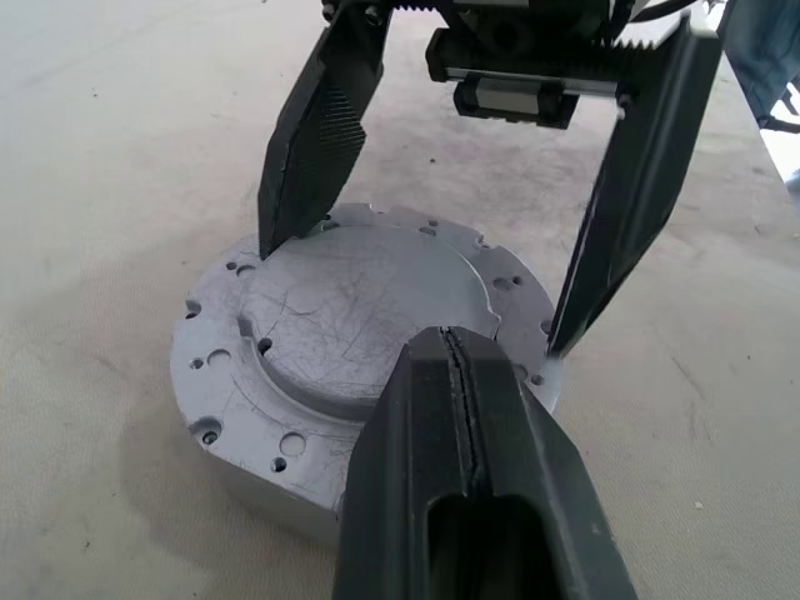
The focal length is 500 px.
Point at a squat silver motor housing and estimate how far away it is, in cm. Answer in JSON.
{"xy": [288, 343], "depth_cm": 10.9}
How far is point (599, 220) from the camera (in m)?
0.101
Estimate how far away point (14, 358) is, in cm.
13.8
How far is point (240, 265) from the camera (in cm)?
13.3
